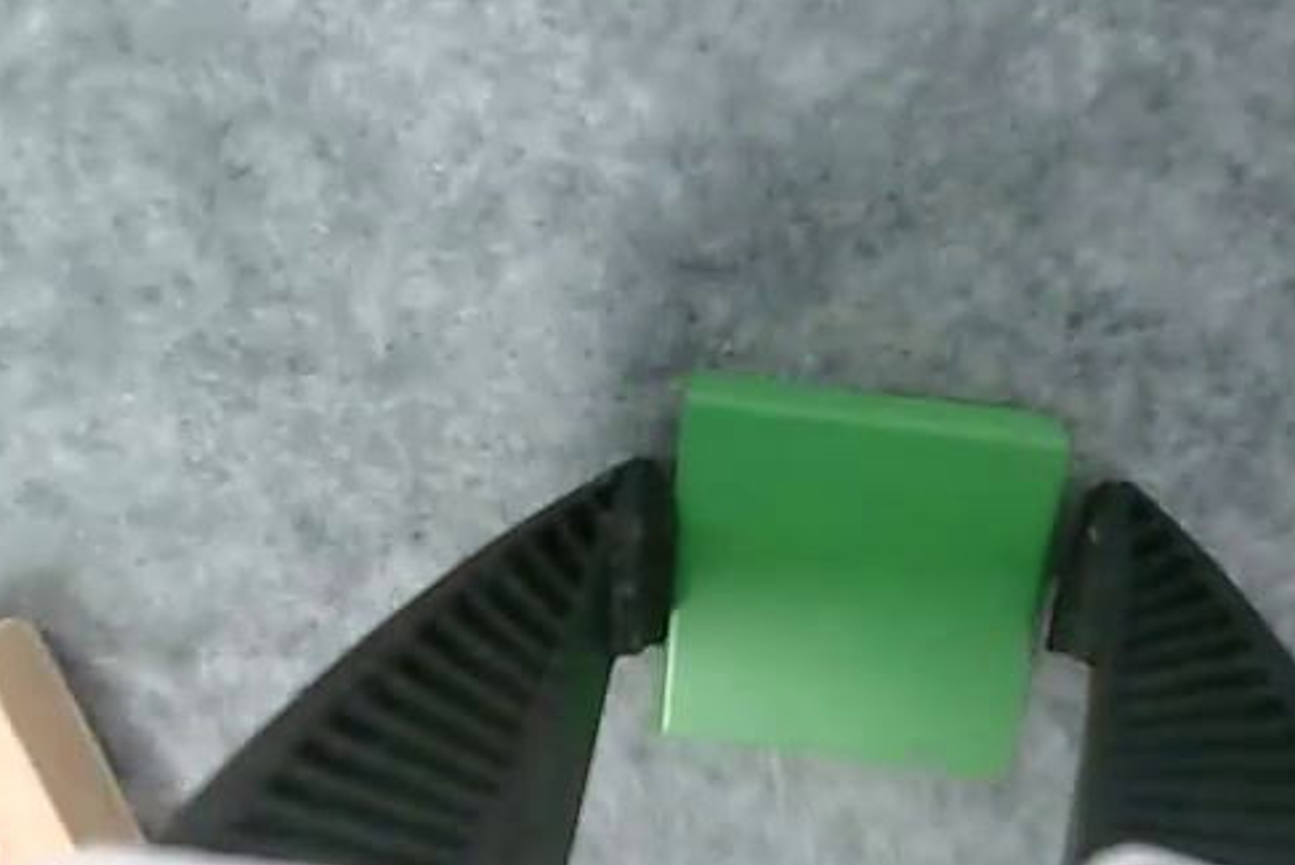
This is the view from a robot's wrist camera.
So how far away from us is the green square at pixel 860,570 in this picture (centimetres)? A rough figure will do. 11
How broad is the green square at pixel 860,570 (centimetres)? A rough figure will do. 3
